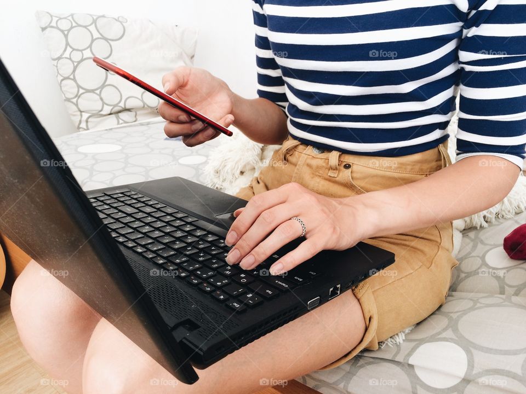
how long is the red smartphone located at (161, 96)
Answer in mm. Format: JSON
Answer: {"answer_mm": 163}
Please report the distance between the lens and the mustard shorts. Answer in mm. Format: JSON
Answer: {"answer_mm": 757}
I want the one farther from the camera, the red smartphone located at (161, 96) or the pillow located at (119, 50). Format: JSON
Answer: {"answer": "pillow"}
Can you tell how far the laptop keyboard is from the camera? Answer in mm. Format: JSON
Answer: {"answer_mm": 658}
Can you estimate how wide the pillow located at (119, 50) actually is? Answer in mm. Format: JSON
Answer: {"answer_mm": 361}
